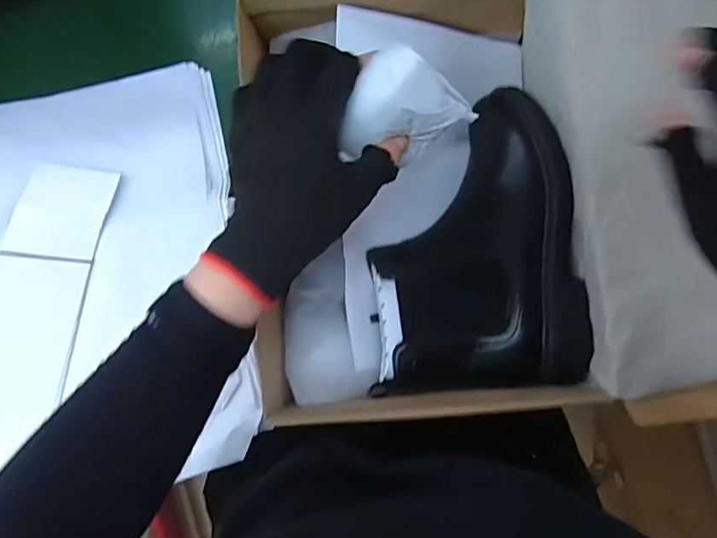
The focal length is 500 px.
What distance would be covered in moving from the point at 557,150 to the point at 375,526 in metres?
0.306

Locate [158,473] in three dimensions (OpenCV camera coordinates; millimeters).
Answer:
(-115, 117, 293)

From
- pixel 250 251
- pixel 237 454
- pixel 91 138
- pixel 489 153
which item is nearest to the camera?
pixel 250 251

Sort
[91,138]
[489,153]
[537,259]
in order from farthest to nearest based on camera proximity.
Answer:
[91,138]
[489,153]
[537,259]

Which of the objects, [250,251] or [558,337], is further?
[558,337]

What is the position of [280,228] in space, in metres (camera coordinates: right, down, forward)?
(-0.046, -0.024, 0.295)

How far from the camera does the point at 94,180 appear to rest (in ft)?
1.771

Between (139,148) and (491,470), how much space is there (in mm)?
468

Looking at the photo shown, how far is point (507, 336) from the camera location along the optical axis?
0.385 m

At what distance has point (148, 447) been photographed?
28.8cm

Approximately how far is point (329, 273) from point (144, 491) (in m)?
0.196

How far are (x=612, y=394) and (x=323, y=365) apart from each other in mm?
214

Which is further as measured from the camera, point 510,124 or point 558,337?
point 510,124

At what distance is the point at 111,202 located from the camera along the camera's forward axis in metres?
0.539

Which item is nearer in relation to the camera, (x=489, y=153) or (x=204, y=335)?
(x=204, y=335)

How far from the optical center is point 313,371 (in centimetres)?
39.8

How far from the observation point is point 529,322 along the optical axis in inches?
15.06

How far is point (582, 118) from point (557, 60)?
5.6cm

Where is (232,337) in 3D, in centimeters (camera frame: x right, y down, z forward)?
(-7.6, 4.2, 30.7)

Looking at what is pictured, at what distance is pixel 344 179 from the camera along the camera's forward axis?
0.304m

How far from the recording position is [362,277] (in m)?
0.421

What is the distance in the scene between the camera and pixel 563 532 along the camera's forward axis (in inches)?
11.32

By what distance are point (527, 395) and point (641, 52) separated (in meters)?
0.272
